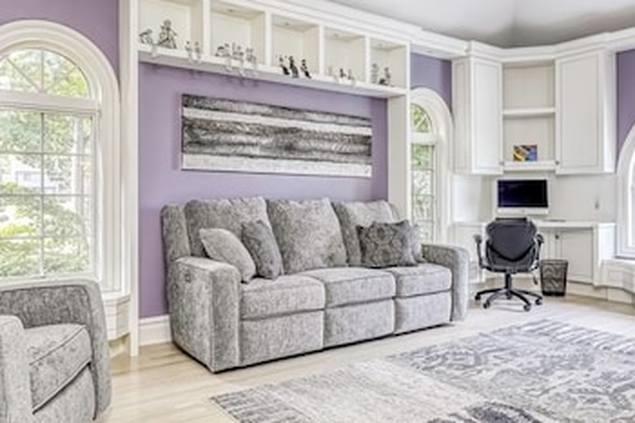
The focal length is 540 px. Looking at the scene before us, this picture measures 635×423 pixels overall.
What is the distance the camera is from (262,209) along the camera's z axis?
13.4 ft

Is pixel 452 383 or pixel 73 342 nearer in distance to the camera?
pixel 73 342

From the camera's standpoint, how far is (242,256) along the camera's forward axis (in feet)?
11.5

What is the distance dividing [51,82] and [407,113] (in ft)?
9.52

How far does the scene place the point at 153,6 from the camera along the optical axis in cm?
394

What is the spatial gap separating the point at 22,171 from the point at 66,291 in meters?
1.54

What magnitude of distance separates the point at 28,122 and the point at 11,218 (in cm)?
63

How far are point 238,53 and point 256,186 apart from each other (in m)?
1.03

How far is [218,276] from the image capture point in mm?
3156

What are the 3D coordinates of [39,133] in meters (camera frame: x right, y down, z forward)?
(-1.82, -0.51, 3.63)

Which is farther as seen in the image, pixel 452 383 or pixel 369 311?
pixel 369 311

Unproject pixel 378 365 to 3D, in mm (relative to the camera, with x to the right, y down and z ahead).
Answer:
(373, 934, 3292)

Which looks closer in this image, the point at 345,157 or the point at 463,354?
the point at 463,354

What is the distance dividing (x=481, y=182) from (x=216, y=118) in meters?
3.18

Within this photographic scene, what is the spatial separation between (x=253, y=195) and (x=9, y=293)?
2203 mm

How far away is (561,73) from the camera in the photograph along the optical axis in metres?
5.60

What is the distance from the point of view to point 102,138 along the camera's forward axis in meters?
3.78

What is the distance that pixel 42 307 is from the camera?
7.84 feet

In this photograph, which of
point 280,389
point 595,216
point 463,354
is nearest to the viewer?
point 280,389

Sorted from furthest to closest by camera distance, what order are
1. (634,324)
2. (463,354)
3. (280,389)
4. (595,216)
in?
1. (595,216)
2. (634,324)
3. (463,354)
4. (280,389)

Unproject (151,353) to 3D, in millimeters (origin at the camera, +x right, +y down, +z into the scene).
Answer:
(-1098, 941, 3660)

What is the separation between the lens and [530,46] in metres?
6.06

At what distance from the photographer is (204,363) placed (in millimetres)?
3325
